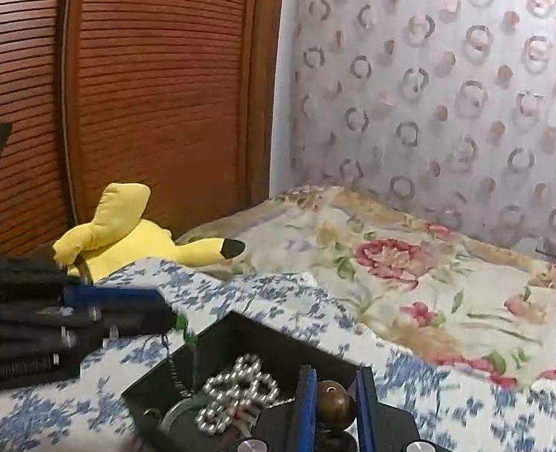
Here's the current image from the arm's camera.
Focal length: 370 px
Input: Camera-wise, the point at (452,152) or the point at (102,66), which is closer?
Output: the point at (102,66)
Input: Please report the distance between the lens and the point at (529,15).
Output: 137.0 cm
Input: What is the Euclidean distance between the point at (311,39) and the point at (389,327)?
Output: 193.1 cm
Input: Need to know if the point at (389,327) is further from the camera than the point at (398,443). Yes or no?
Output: yes
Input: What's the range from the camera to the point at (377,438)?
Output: 7.3 cm
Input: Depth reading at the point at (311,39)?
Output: 210.8 cm
